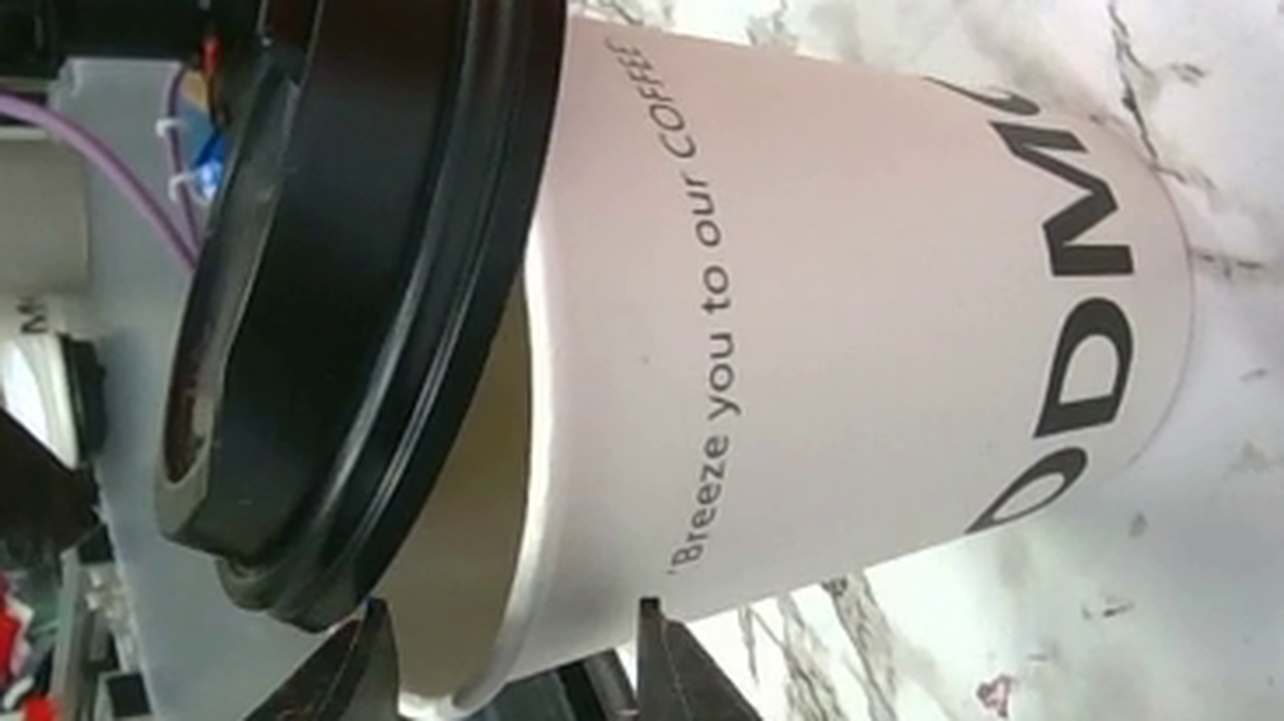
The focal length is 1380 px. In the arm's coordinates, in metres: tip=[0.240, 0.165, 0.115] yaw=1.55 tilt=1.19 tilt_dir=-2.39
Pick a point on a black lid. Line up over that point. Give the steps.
Black lid: pixel (362, 257)
Where the gripper would land: (534, 654)
Offset right in the picture: about 0.002 m
Offset up in the picture: about 0.043 m
Picture right, in the arm's axes = (cos(yaw), sin(yaw)) = (cos(1.55), sin(1.55)) = (0.021, 1.000)
Picture up, in the arm's axes = (-sin(yaw), cos(yaw)) = (-1.000, 0.021)
Move = offset right * picture right + offset up * picture up = 0.002 * (0.021, 1.000) + 0.043 * (-1.000, 0.021) = (-0.043, 0.003) m
Target = tip + move = (0.240, 0.165) + (-0.043, 0.003) = (0.197, 0.168) m
Distance to move = sqrt((-0.043)^2 + 0.003^2) = 0.043 m
Already lined up (within 0.02 m)? 0.043 >= 0.02, so no
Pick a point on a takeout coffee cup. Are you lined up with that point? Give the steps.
Takeout coffee cup: pixel (586, 320)
Where the gripper would land: (534, 654)
Offset right in the picture: about 0.013 m
Offset up in the picture: about 0.036 m
Picture right, in the arm's axes = (cos(yaw), sin(yaw)) = (cos(1.55), sin(1.55)) = (0.021, 1.000)
Picture up, in the arm's axes = (-sin(yaw), cos(yaw)) = (-1.000, 0.021)
Move = offset right * picture right + offset up * picture up = 0.013 * (0.021, 1.000) + 0.036 * (-1.000, 0.021) = (-0.036, 0.014) m
Target = tip + move = (0.240, 0.165) + (-0.036, 0.014) = (0.204, 0.179) m
Distance to move = sqrt((-0.036)^2 + 0.014^2) = 0.039 m
Lined up (within 0.02 m)? 0.039 >= 0.02, so no
